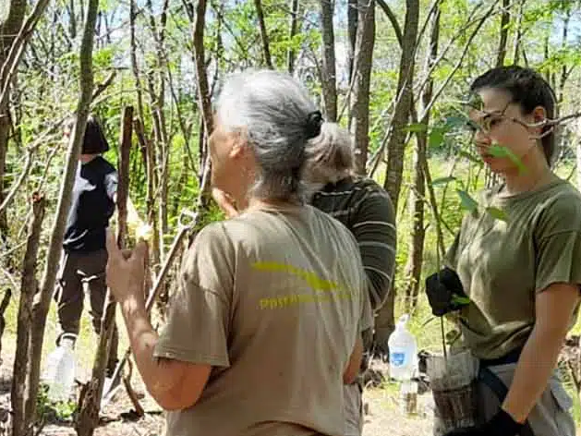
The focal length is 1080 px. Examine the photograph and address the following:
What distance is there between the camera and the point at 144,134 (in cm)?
525

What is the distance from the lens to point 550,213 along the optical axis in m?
2.57

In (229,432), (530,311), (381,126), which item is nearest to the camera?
(229,432)

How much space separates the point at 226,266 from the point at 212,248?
42mm

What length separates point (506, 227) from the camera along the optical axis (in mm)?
2688

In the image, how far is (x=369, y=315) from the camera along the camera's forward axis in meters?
2.56

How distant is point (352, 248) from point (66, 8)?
9.24 m

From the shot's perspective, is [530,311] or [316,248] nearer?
[316,248]

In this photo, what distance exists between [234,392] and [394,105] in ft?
15.0

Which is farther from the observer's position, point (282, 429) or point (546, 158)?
point (546, 158)

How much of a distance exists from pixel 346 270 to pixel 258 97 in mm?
411

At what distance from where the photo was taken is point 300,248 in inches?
82.9

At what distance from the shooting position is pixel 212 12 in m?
8.19

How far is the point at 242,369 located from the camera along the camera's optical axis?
205cm

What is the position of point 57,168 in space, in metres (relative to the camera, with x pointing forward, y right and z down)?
(5.94, -1.29, -0.27)

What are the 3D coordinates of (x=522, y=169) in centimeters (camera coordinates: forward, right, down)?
(227, 48, -10)

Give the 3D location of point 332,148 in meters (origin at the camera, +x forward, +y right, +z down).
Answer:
(2.78, 0.11, -0.18)

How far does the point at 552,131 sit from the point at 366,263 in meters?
0.59

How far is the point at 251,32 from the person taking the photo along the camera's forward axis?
7.98 meters

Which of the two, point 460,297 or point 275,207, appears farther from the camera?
point 460,297

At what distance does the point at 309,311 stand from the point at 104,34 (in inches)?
230

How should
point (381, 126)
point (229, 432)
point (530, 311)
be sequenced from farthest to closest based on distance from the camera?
point (381, 126) → point (530, 311) → point (229, 432)

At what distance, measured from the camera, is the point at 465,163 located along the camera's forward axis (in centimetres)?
1300
